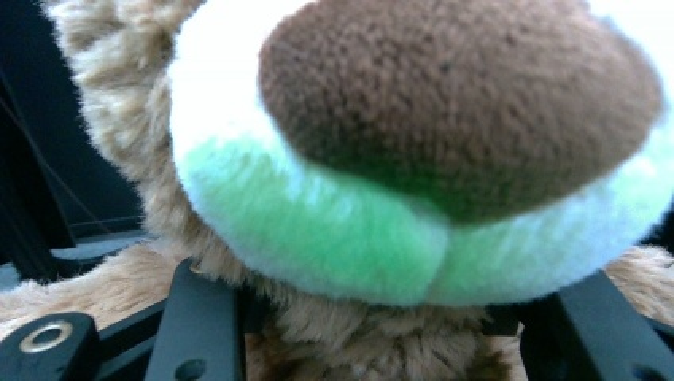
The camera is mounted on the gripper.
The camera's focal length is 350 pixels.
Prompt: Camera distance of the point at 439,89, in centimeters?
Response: approx. 4.3 centimeters

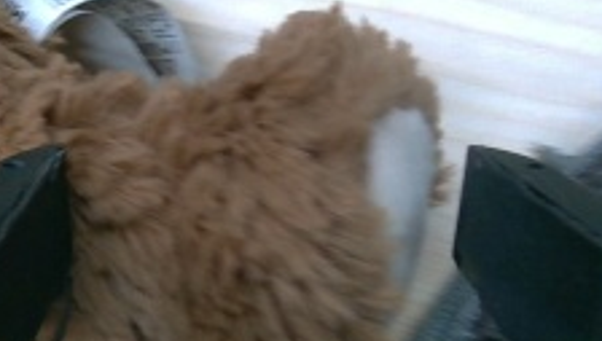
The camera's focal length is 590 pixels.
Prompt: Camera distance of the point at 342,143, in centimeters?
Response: approx. 11.3 centimeters

